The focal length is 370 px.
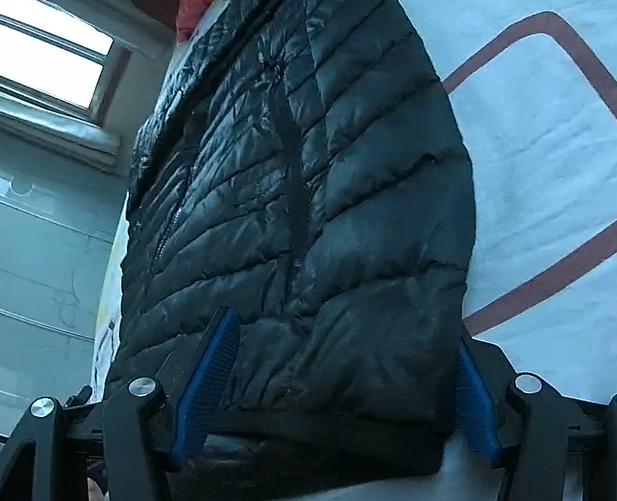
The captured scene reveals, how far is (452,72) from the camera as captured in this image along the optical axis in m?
0.136

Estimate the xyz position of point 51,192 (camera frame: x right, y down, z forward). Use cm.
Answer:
(-184.4, -36.4, 217.3)

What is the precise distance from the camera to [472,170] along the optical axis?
11.7cm

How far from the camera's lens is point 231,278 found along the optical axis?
7.74 inches

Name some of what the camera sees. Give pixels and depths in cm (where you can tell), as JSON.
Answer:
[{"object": "black puffer jacket", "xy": [305, 177], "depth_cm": 18.1}, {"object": "window", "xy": [20, 37]}]

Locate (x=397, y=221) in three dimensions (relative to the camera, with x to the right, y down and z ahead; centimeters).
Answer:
(3.0, -1.0, 12.3)

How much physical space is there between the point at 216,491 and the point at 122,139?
2.737 meters

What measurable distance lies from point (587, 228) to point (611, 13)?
0.081m

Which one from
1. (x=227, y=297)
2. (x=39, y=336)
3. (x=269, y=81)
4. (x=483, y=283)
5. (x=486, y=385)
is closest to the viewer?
(x=486, y=385)

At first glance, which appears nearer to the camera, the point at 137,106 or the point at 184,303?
the point at 184,303

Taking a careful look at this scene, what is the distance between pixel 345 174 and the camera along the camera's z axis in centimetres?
14.6

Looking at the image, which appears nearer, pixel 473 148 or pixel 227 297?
pixel 473 148

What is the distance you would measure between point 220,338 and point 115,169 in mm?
2929

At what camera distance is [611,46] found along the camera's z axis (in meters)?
0.078

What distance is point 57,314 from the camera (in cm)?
187.0

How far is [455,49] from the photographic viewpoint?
5.39 inches

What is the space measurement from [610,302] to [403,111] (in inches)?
4.11

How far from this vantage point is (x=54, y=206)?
2.153 meters
